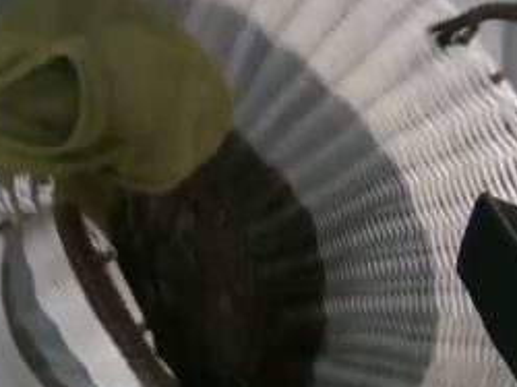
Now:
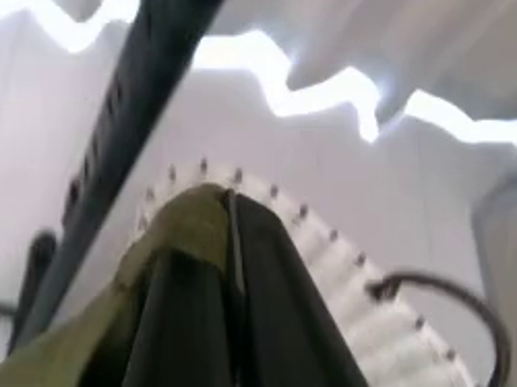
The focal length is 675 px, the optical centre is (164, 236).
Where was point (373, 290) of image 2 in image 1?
[440, 32]
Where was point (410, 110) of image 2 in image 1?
out of view
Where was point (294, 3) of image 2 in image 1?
out of view
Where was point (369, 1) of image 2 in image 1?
out of view
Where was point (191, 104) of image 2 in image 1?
out of view
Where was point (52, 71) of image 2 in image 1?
out of view
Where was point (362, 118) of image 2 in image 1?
out of view
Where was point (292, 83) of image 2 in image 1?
out of view
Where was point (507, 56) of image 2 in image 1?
out of view
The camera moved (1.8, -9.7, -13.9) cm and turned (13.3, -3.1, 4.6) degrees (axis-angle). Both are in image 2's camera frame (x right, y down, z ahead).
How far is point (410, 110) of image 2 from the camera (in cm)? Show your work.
Same point in image 1: out of view, so can't triangulate
Estimated depth ≈ 129.8 cm
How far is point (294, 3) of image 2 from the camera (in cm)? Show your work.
Same point in image 1: out of view, so can't triangulate
Estimated depth ≈ 115.3 cm
